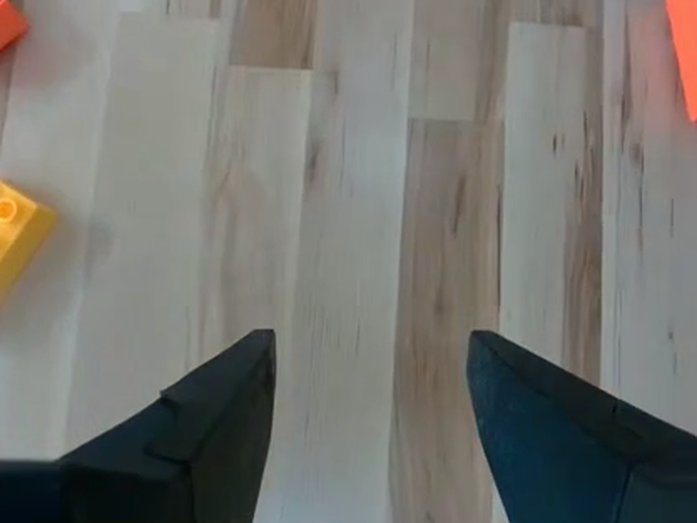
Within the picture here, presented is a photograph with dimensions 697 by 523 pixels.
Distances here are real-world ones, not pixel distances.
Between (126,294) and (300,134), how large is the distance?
10.3cm

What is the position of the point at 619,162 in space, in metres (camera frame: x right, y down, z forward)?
(0.122, -0.044, 0.247)

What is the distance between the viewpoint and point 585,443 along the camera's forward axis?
69mm

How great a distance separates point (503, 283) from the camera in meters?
0.24

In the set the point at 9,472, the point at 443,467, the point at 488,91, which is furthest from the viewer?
the point at 488,91

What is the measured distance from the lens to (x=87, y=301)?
229 millimetres

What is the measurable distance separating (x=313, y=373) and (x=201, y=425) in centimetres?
16.6

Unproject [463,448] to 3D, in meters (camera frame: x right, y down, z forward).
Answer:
(0.048, 0.079, 0.229)

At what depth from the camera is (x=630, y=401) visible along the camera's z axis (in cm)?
23.4

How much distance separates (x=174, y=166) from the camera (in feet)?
0.78

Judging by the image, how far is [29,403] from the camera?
223mm

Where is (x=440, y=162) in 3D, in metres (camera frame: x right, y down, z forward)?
(0.041, -0.044, 0.243)

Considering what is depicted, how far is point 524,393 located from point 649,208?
0.20m

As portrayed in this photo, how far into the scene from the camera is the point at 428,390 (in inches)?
9.09

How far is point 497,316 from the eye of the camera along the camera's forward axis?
236 millimetres

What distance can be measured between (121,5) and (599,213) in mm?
237

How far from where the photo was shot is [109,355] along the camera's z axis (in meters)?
0.23

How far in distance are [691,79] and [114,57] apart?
259mm

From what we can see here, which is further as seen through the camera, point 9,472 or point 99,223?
point 99,223

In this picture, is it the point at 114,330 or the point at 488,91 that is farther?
the point at 488,91

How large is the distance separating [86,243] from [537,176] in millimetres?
201

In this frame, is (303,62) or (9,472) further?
(303,62)

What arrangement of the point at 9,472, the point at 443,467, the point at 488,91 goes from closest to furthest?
the point at 9,472, the point at 443,467, the point at 488,91
